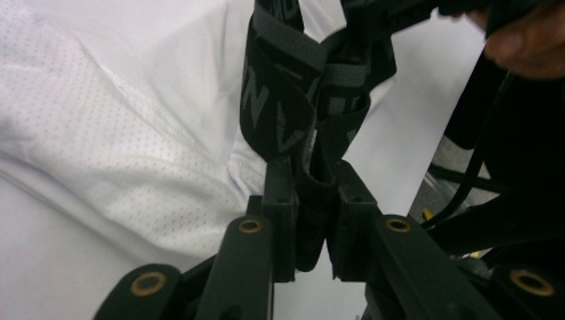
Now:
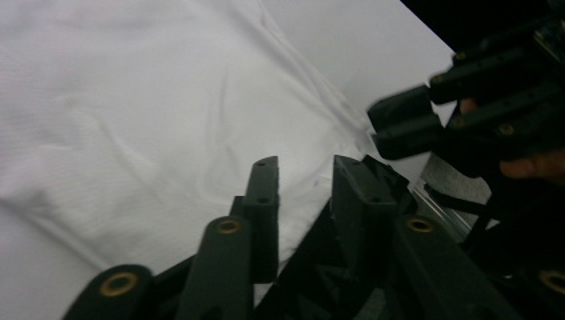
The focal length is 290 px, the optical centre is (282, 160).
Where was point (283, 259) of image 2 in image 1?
hidden
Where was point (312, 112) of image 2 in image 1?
hidden
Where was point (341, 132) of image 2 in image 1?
hidden
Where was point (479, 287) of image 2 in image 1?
on the gripper
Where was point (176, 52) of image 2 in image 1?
out of view
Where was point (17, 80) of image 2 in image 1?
out of view
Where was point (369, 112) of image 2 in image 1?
moved
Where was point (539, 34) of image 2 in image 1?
moved
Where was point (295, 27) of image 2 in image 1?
out of view
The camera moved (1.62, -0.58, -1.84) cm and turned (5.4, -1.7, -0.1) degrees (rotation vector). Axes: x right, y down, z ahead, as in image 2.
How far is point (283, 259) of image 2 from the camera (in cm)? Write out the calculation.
Same point in image 1: hidden, so can't triangulate
Depth by eye ≈ 16.9 cm
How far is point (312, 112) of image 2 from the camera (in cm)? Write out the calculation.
Same point in image 1: hidden, so can't triangulate
Depth by eye ≈ 23.0 cm
